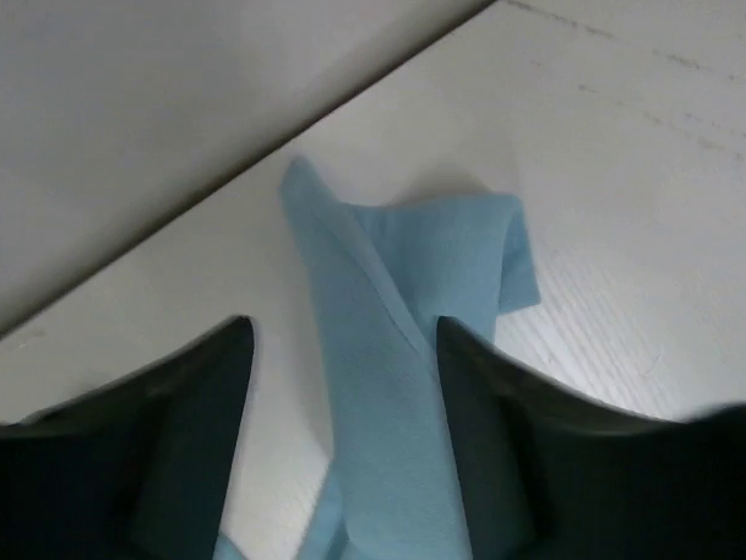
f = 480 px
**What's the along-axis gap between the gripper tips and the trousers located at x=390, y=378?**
1.4 in

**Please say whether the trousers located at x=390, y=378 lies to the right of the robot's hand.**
yes

